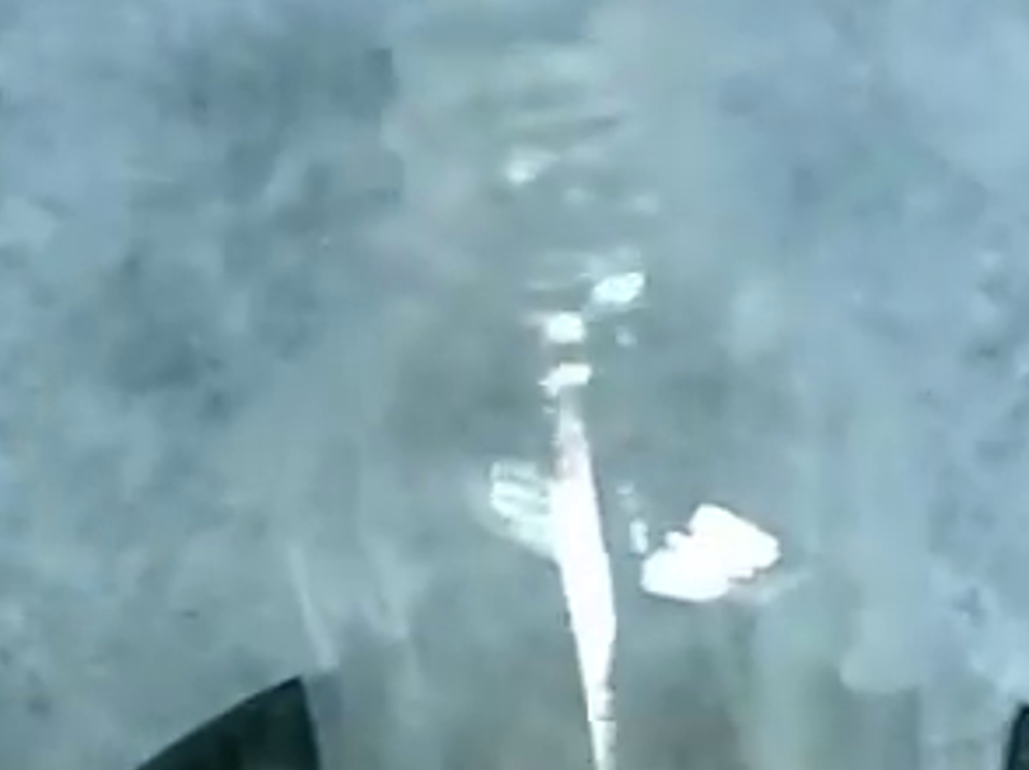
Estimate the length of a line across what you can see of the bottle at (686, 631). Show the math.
Actual size ~ 5.0 cm
Edge pixels: (313, 631), (918, 631)
Size in pixels = 918 - 313 = 605 px
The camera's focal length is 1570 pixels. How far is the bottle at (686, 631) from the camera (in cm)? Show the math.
Distance = focal length * actual size / size in pixels = 1570 * 5.0 / 605 = 13.0 cm
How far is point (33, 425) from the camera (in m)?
0.13
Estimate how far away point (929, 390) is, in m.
0.12
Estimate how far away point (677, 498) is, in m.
0.12
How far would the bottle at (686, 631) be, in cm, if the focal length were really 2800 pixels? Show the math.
Distance = focal length * actual size / size in pixels = 2800 * 5.0 / 605 = 23.1 cm
